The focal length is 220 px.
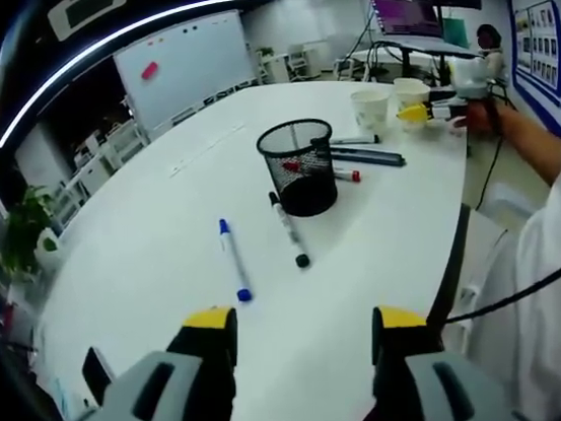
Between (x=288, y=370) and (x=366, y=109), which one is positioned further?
(x=366, y=109)

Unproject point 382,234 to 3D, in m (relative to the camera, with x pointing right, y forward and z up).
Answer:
(0.115, 0.220, -0.028)

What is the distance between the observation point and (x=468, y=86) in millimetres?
201

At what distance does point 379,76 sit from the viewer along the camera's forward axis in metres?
1.947

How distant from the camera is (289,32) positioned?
3708 millimetres

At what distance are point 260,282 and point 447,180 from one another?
11.59 inches

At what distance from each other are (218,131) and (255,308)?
58.9cm

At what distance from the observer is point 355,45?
1938 mm

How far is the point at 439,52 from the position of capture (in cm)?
37.7

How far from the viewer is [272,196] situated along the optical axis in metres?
0.306

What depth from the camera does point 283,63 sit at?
11.900 feet

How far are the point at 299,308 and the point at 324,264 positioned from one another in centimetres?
5.5

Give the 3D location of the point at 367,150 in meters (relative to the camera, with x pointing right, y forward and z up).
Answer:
(0.143, 0.323, 0.100)

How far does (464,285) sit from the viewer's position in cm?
21.2

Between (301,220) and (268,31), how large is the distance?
5.863 metres

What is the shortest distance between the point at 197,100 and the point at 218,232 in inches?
48.79

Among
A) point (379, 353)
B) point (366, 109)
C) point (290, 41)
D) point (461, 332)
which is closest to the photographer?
point (379, 353)

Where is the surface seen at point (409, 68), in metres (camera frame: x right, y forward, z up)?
(0.550, 0.657, 0.634)

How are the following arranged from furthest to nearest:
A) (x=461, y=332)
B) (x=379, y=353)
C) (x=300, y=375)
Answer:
1. (x=461, y=332)
2. (x=300, y=375)
3. (x=379, y=353)

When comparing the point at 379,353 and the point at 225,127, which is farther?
the point at 225,127

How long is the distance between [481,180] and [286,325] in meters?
1.700

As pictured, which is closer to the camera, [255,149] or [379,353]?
[379,353]

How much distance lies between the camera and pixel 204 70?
1.112 metres
